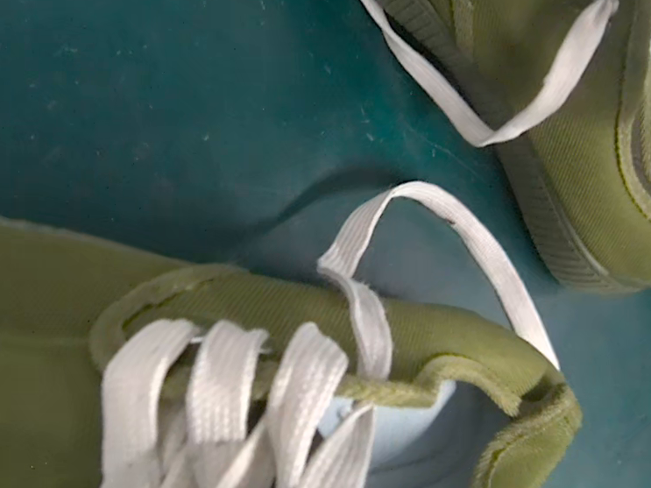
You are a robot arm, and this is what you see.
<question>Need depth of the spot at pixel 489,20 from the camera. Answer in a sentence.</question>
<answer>The spot at pixel 489,20 appears at a camera distance of 7.7 in.</answer>
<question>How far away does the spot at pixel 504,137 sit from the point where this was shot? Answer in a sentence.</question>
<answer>The depth of the spot at pixel 504,137 is 8.3 in.</answer>
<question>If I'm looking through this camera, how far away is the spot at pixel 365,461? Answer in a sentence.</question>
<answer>The depth of the spot at pixel 365,461 is 3.6 in.</answer>
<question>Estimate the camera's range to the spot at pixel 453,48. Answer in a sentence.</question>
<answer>The range from the camera to the spot at pixel 453,48 is 8.4 in.</answer>
